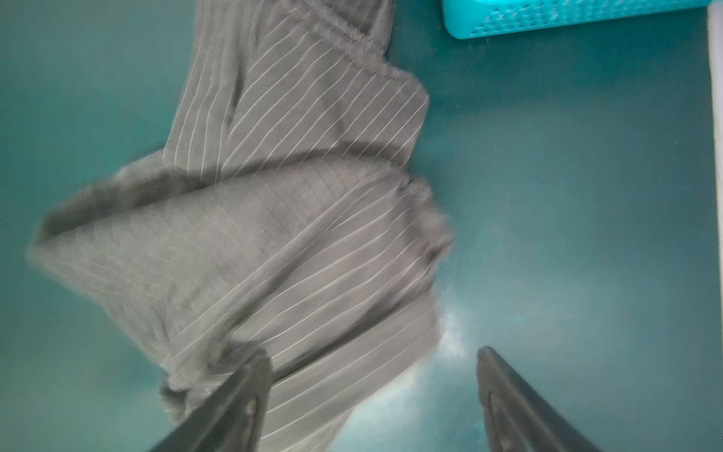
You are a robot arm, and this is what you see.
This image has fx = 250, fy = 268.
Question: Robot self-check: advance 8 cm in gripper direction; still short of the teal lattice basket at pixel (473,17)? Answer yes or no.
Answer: Yes

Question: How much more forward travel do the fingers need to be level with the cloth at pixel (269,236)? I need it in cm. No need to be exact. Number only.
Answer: 12

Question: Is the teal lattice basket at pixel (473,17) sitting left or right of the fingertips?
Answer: right

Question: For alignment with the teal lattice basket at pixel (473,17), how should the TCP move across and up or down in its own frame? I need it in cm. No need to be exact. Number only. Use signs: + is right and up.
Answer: [9, 13]

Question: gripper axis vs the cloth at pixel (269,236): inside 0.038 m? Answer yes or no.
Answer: No

